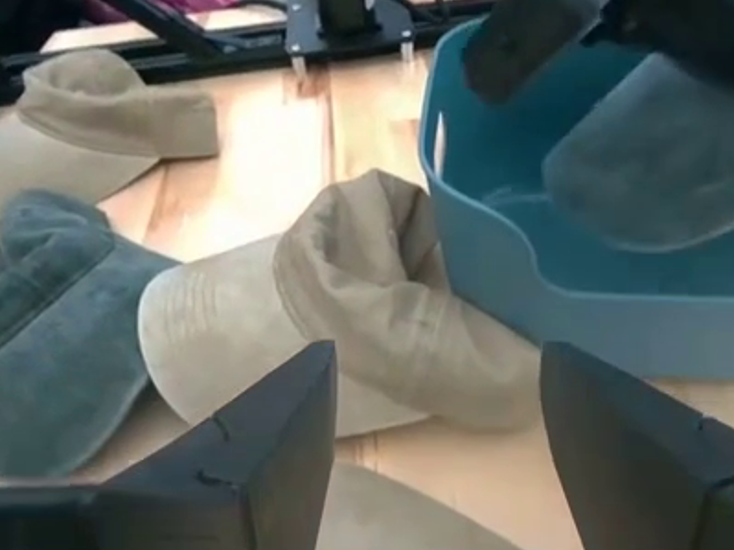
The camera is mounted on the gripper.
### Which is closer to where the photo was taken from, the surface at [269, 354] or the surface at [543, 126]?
surface at [269, 354]

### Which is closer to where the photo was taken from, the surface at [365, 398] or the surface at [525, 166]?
surface at [365, 398]

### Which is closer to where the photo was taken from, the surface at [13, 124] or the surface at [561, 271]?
surface at [561, 271]

